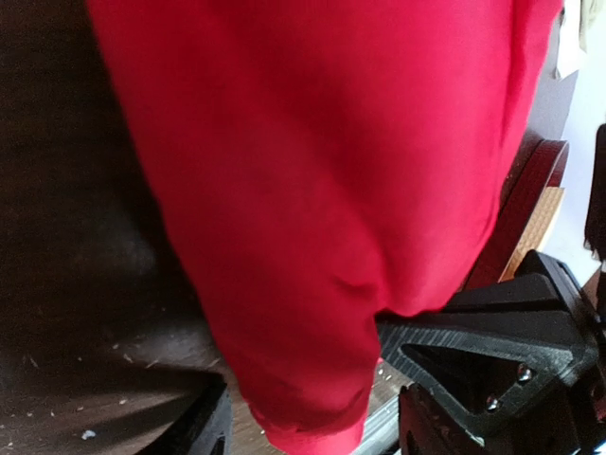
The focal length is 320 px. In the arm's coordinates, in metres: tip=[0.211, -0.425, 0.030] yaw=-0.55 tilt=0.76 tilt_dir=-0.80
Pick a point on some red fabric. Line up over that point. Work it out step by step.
Red fabric: pixel (327, 144)
Where the gripper would land: (315, 399)
Error right in the image ≈ 0.004 m
Error up in the image ≈ 0.080 m
Image right, in the arm's axes = (cos(yaw), sin(yaw)) = (cos(-0.55), sin(-0.55)) = (0.853, -0.523)
Image up, in the arm's axes = (-sin(yaw), cos(yaw)) = (0.523, 0.853)
Move = error right · image right + error up · image up = 0.004 · (0.853, -0.523) + 0.080 · (0.523, 0.853) = (0.045, 0.066) m
Goal = tip + move = (0.211, -0.425) + (0.045, 0.066) = (0.256, -0.359) m
Distance to move = √(0.045² + 0.066²) = 0.080 m
Already lined up (within 0.02 m)? 0.080 ≥ 0.02, so no
